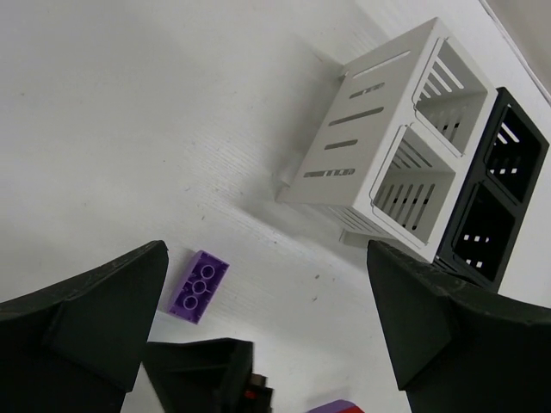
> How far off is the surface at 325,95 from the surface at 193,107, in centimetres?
roughly 15.6 cm
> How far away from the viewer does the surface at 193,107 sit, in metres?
roughly 0.326 m
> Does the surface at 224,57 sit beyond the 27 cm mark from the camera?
yep
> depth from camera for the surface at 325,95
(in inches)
roughly 15.5 in
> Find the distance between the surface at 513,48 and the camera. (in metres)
roughly 0.560 m
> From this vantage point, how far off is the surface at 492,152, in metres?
roughly 0.412 m
